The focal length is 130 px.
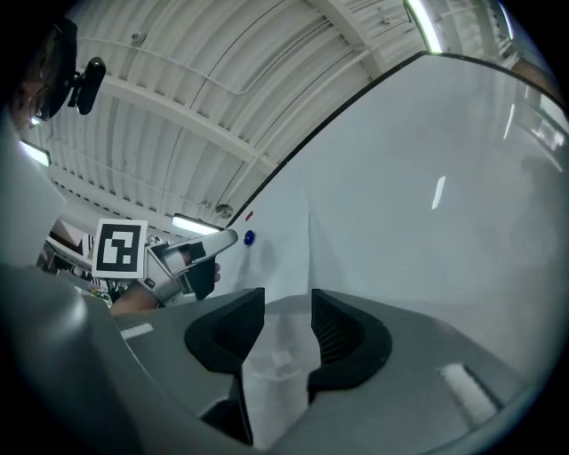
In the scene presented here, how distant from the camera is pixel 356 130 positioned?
0.151 metres

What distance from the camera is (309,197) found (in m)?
0.174

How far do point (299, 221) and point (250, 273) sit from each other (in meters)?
0.120

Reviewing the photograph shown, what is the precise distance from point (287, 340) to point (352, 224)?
0.460 feet

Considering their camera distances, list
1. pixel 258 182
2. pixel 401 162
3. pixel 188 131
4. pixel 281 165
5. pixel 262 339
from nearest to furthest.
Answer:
pixel 401 162 → pixel 262 339 → pixel 281 165 → pixel 188 131 → pixel 258 182

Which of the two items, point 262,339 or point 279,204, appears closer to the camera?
point 262,339

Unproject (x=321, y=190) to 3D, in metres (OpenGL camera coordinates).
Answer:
(0.046, 0.043, -0.163)

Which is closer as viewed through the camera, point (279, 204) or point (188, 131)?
point (279, 204)

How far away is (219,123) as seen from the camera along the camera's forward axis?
1021 millimetres

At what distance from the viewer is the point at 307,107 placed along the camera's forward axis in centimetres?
102.4

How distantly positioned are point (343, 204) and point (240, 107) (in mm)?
1392

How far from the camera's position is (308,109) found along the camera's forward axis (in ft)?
3.432

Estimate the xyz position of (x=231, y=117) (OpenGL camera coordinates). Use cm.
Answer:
(-48.9, 99.1, -100.3)

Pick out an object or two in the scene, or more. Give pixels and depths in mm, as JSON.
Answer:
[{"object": "sheet", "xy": [280, 257], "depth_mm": 175}]

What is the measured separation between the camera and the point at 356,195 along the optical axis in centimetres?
12.6

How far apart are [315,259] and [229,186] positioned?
66.59 inches

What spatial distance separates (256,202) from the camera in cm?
29.0

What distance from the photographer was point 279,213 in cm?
21.1
